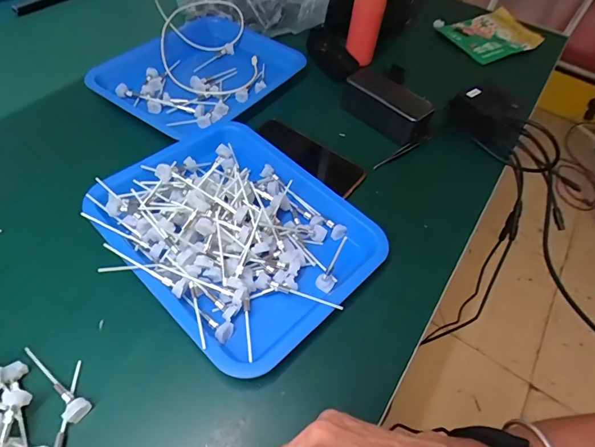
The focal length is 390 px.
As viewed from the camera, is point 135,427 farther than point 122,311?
No

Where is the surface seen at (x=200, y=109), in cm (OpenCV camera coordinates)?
(-13.7, -16.1, 55.3)

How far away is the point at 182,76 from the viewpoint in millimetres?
614

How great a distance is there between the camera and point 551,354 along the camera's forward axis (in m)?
1.26

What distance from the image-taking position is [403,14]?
757mm

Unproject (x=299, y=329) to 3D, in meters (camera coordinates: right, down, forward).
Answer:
(0.002, 0.099, 0.362)

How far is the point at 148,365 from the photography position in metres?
0.35

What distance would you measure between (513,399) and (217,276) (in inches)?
46.00

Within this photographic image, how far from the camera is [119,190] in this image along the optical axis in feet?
1.43

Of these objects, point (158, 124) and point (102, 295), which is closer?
point (102, 295)

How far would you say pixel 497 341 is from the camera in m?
1.24

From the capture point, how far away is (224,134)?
1.692 ft

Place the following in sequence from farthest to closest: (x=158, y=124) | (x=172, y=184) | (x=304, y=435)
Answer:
1. (x=158, y=124)
2. (x=172, y=184)
3. (x=304, y=435)

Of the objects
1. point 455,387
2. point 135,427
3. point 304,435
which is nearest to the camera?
point 304,435

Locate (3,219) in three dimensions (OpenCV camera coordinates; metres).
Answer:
(-0.325, -0.005, 0.432)

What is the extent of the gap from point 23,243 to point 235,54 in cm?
44.7

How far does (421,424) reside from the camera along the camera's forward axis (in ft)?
3.61

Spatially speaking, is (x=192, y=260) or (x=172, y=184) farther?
(x=172, y=184)

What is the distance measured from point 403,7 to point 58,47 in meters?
0.60

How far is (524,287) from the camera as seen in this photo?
1440 millimetres

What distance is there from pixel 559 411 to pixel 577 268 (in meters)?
0.64

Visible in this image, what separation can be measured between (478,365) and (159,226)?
1153 mm

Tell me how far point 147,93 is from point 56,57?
15.8 cm
